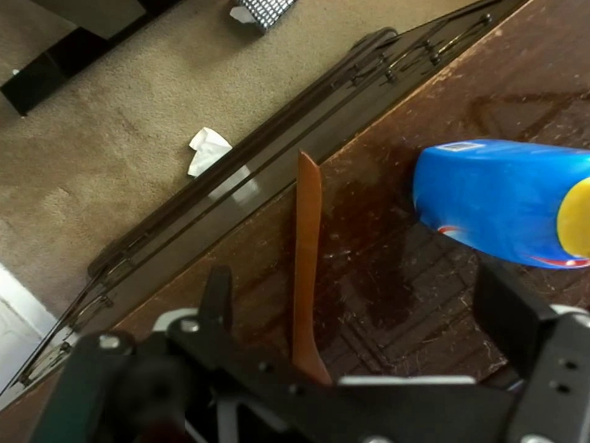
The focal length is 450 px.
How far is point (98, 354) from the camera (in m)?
0.102
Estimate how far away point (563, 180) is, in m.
0.273
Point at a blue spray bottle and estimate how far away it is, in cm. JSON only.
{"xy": [495, 200], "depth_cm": 29.7}
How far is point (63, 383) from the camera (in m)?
0.094
